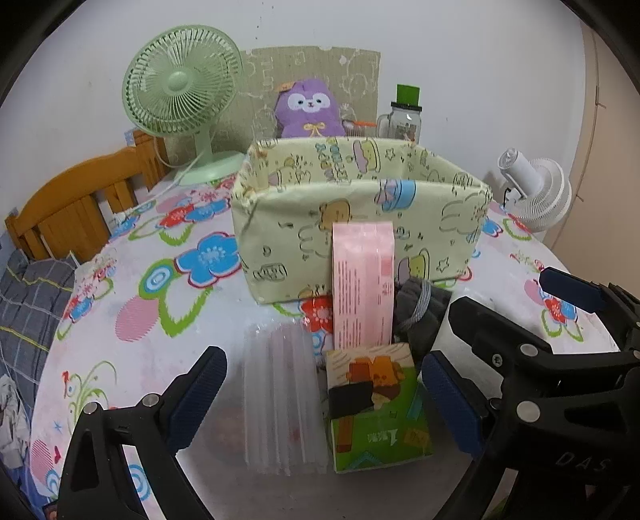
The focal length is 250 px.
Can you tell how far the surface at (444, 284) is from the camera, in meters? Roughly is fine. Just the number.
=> 0.21
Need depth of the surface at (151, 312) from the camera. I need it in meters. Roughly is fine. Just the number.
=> 0.19
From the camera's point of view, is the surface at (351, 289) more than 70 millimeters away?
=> yes
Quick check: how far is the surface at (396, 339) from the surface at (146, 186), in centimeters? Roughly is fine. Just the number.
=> 69
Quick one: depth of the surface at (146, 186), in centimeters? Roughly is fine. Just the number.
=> 50
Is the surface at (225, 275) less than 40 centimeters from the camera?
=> yes
